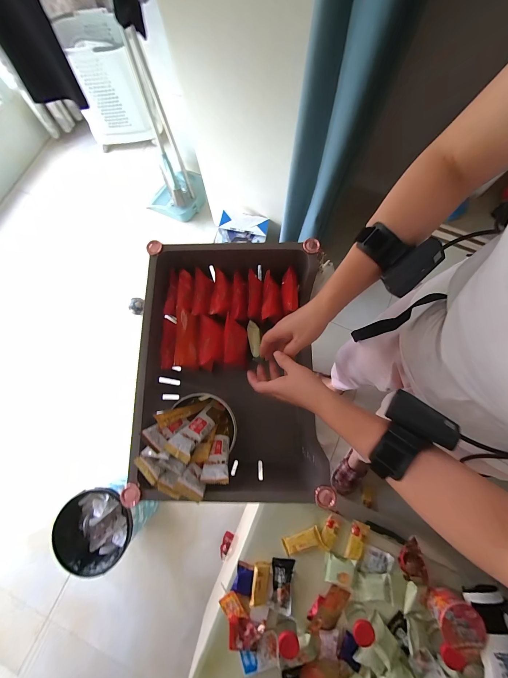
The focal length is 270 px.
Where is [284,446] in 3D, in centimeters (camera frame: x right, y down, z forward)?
(6.4, 22.4, 55.3)

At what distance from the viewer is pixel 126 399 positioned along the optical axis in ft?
5.75

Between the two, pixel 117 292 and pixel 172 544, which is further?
pixel 117 292

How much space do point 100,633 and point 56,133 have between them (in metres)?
2.25

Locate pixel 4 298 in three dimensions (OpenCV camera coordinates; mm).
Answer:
(-1307, -212, 1387)

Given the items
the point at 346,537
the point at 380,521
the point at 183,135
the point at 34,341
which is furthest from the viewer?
the point at 34,341

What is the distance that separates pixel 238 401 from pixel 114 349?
140.4 cm

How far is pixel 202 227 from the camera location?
1367 millimetres

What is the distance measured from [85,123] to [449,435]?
199.4 centimetres

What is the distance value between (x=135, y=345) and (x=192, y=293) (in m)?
1.42

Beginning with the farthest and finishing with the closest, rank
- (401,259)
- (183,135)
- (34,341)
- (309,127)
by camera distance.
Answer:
(34,341) > (183,135) > (309,127) > (401,259)

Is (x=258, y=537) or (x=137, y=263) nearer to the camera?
(x=258, y=537)

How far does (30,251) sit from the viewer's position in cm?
145.3

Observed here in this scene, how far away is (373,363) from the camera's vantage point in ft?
2.02

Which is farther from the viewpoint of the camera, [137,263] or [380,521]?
[137,263]

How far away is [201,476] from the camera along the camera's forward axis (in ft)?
1.29

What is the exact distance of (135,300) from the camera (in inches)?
47.38

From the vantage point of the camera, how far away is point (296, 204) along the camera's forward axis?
85.1 cm

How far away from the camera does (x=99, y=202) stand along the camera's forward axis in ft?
4.99

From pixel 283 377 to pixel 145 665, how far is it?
1.40 meters

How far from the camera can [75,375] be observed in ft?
5.15

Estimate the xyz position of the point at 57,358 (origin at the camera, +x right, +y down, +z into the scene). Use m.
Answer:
(-1.127, 0.109, 1.520)

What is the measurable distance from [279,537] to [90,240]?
1.74m
